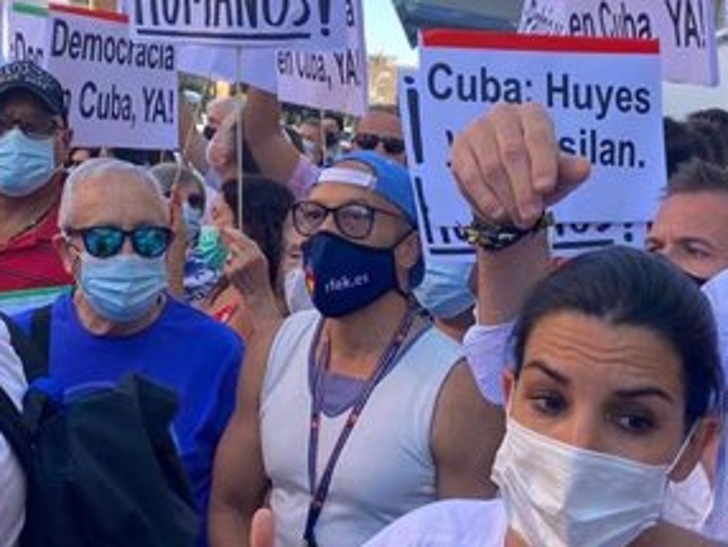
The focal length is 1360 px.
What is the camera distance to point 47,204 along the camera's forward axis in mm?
5214

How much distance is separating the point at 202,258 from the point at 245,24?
4.43ft

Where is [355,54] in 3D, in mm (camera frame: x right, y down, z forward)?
(-44, -1157, 7180)

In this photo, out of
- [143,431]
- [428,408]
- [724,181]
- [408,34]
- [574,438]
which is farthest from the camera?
[408,34]

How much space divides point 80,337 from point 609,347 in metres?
2.45

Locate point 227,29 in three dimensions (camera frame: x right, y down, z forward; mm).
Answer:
(-541, -976, 5455)

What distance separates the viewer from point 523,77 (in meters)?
3.57

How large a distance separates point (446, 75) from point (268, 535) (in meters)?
1.66

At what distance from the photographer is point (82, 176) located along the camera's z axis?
4201 mm

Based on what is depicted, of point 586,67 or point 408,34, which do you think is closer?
point 586,67

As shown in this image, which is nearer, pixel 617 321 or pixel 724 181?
pixel 617 321

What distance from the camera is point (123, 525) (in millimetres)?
2287

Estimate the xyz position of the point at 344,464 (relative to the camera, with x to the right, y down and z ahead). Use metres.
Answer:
(-0.04, 0.45, 3.24)

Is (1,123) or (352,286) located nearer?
(352,286)

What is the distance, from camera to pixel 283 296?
18.3 ft

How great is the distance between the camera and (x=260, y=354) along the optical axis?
3.68 metres

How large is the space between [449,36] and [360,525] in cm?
124

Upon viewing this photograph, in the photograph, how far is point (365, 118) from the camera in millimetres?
7917

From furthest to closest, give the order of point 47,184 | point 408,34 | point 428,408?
point 408,34
point 47,184
point 428,408

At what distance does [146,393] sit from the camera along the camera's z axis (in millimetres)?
2520

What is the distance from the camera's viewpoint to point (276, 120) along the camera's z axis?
6610 mm

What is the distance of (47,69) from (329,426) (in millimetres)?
3573

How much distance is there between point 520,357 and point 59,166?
3.71 m
